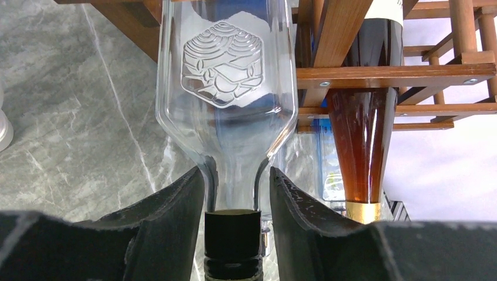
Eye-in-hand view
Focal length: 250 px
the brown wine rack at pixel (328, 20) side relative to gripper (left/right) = right
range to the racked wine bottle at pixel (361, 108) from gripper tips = 13.6 centimetres
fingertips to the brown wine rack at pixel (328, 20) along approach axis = 4.4 centimetres
